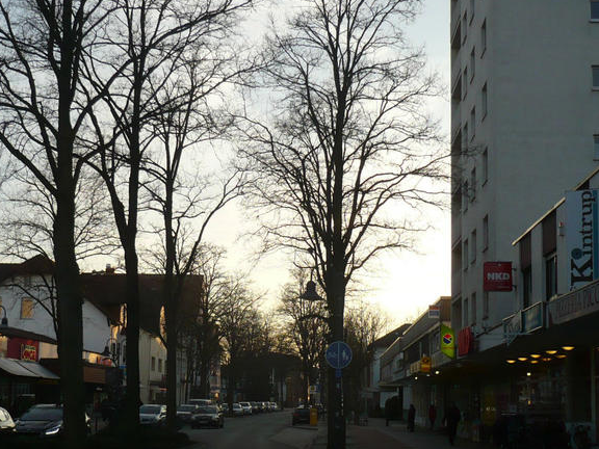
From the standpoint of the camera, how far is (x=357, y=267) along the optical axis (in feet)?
97.6

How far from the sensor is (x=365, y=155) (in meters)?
28.2

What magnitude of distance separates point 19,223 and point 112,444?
14.3 meters

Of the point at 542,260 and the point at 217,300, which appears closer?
the point at 542,260

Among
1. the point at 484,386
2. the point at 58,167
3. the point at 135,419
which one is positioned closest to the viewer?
the point at 58,167

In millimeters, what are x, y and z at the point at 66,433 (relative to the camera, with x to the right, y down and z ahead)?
(-5109, 4586, 18957)

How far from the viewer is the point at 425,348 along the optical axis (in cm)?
5882

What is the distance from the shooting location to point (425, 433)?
50799mm

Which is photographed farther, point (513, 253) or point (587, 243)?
point (513, 253)

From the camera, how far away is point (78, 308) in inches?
781

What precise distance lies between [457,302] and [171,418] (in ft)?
56.6

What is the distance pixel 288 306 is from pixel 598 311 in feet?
147

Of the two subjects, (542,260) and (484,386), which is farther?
(484,386)

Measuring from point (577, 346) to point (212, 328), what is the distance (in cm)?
4546

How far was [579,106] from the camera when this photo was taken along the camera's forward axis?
36546 millimetres

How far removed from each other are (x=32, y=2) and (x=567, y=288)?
1443cm

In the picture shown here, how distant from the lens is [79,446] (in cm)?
1905

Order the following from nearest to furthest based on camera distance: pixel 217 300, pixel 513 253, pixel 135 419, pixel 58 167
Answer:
pixel 58 167 → pixel 135 419 → pixel 513 253 → pixel 217 300

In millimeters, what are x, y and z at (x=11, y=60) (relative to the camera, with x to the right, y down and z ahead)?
(-6314, -3596, 19346)

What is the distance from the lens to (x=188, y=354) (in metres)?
73.5

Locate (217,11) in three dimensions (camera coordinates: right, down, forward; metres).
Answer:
(-1.90, -4.91, 20.68)

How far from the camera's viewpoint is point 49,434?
87.2ft

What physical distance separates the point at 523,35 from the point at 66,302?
24.8 meters
